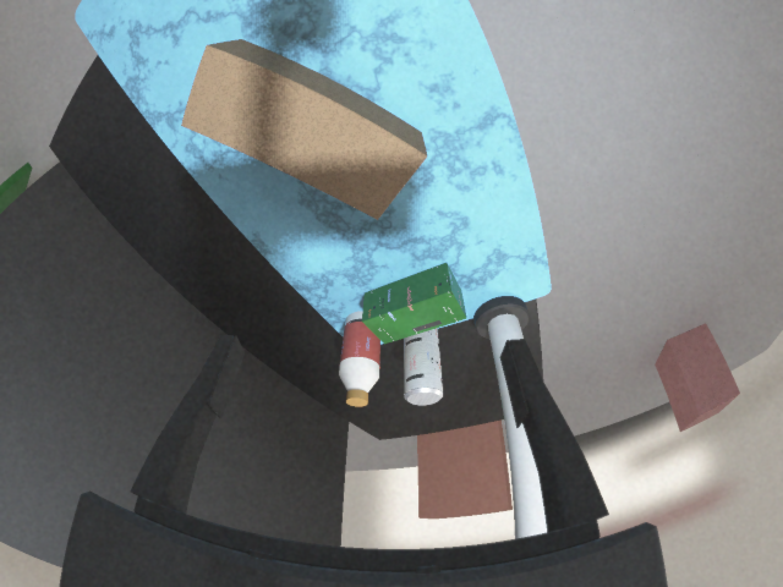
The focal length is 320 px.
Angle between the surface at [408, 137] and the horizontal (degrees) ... 89
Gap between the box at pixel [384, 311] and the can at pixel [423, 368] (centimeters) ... 1.3
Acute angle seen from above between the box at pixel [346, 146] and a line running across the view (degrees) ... 33
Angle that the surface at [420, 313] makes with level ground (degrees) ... 0
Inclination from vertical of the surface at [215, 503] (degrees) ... 0
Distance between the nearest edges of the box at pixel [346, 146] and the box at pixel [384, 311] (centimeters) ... 13.5
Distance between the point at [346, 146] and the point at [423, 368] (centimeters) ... 29.6
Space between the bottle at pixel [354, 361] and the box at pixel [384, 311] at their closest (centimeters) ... 1.0
